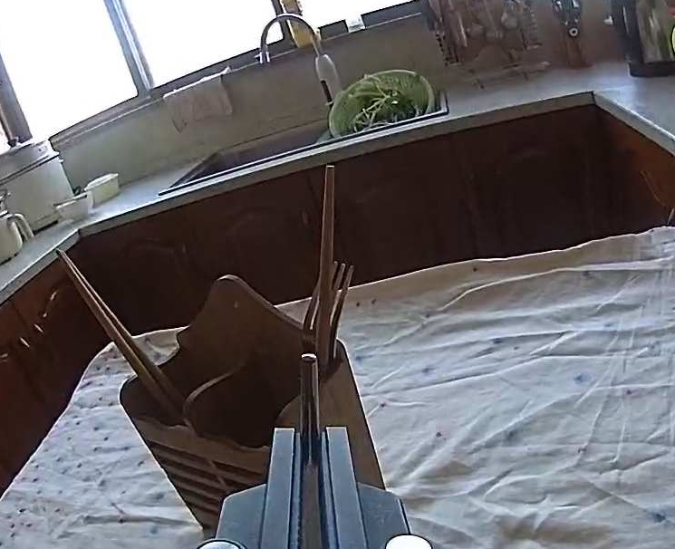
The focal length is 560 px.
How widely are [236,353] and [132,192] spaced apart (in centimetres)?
154.3

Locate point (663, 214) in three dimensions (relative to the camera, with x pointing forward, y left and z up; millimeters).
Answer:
(876, -586, 113)

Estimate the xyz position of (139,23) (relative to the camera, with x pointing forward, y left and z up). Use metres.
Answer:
(1.999, 0.783, 1.029)

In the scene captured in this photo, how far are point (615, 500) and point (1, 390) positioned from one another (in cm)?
130.3

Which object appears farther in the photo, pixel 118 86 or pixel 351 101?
pixel 118 86

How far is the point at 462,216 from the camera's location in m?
1.348

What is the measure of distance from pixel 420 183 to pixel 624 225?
0.499m

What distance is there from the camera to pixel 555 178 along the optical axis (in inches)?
49.49

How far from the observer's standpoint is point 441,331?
1.846ft

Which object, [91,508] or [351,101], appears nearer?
[91,508]

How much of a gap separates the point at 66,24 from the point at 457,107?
1.719 metres

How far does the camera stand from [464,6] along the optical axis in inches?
57.25

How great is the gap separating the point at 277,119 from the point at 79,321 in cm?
93.6

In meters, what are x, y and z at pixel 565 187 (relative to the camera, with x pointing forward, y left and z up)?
(1.261, -0.553, 0.214)

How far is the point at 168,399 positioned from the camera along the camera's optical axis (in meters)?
0.366

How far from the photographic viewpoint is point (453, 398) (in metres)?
0.466

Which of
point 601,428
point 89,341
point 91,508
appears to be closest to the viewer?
point 601,428

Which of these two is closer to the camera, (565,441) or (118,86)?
(565,441)

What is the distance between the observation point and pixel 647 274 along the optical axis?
1.691ft

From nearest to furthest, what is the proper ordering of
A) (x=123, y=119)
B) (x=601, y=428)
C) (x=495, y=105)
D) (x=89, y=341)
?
(x=601, y=428)
(x=495, y=105)
(x=89, y=341)
(x=123, y=119)

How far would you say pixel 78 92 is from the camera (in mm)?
2146

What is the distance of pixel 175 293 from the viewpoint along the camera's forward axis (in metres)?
1.584

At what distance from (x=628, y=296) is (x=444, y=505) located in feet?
0.964
